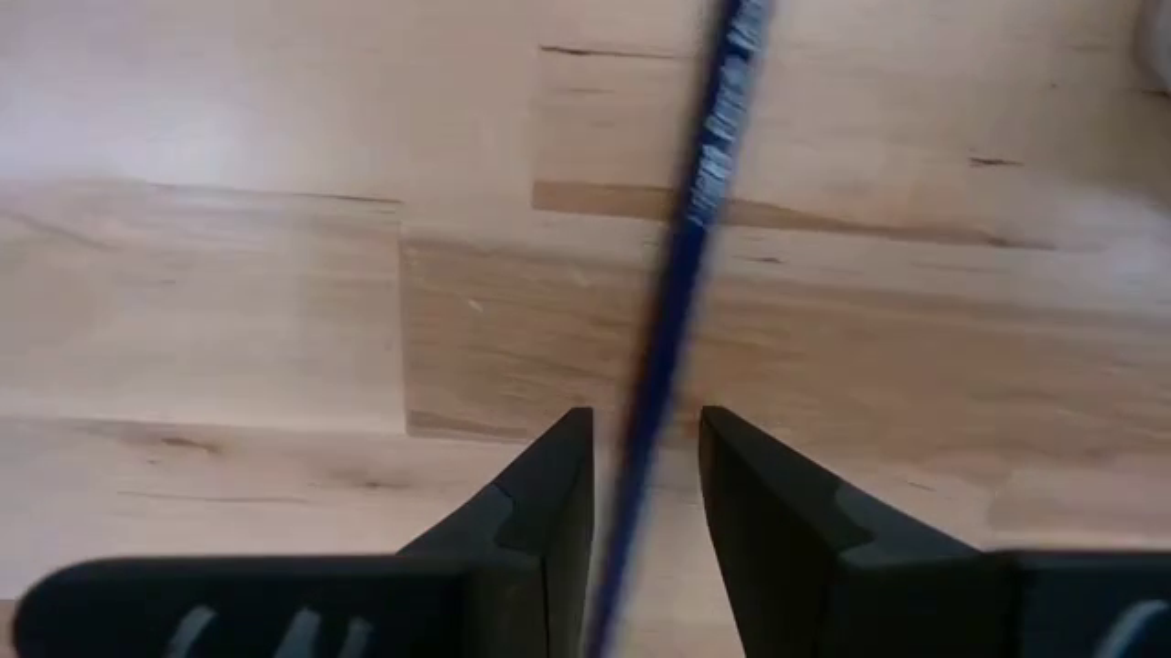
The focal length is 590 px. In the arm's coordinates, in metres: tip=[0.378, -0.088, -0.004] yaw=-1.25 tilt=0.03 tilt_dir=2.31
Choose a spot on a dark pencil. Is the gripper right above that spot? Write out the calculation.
Dark pencil: pixel (687, 295)
Where the gripper would land: (653, 417)
Gap right in the picture ≈ 0.005 m
Gap up in the picture ≈ 0.025 m
Picture right, in the arm's axes = (cos(yaw), sin(yaw)) = (cos(-1.25), sin(-1.25)) = (0.315, -0.949)
Picture up, in the arm's axes = (-sin(yaw), cos(yaw)) = (0.949, 0.315)
Move = gap right · picture right + gap up · picture up = 0.005 · (0.315, -0.949) + 0.025 · (0.949, 0.315) = (0.025, 0.003) m
Goal = tip + move = (0.378, -0.088) + (0.025, 0.003) = (0.403, -0.085) m
Distance to move = √(0.025² + 0.003²) = 0.025 m
Lined up (within 0.02 m)? 0.025 ≥ 0.02, so no
